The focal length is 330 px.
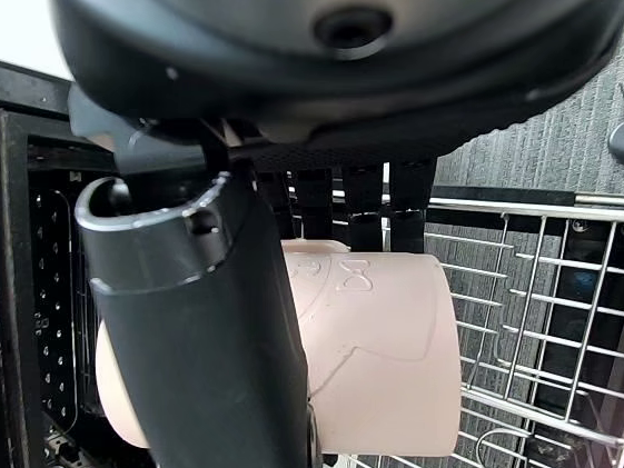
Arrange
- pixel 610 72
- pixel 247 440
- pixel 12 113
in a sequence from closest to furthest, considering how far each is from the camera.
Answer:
pixel 247 440 < pixel 12 113 < pixel 610 72

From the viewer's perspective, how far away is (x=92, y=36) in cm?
4.6

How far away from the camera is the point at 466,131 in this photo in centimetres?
6.5

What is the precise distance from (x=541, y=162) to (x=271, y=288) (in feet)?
2.176

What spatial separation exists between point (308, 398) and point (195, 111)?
0.074m

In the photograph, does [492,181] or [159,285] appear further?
[492,181]

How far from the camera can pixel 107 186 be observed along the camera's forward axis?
6.7 centimetres

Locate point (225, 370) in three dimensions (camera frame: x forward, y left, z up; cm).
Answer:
(6.5, 1.7, -2.8)

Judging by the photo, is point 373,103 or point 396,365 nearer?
point 373,103

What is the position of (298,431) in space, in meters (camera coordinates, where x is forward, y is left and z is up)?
(0.078, 0.003, -0.048)

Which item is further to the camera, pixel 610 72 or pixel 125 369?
pixel 610 72

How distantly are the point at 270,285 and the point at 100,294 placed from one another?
0.103ft

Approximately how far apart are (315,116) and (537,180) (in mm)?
660

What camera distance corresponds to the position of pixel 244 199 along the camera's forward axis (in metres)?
0.065

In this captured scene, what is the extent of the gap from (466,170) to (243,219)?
0.669 metres

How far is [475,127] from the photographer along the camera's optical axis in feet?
0.206

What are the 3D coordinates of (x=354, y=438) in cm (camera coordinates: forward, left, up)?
(9.4, -1.2, -6.0)

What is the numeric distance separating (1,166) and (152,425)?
208mm

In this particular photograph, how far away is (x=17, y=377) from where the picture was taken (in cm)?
20.6

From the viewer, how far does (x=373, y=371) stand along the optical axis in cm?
9.4

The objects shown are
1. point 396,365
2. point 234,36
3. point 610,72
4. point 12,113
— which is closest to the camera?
point 234,36

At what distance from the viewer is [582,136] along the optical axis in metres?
0.552

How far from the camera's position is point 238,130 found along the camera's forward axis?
6.3 cm
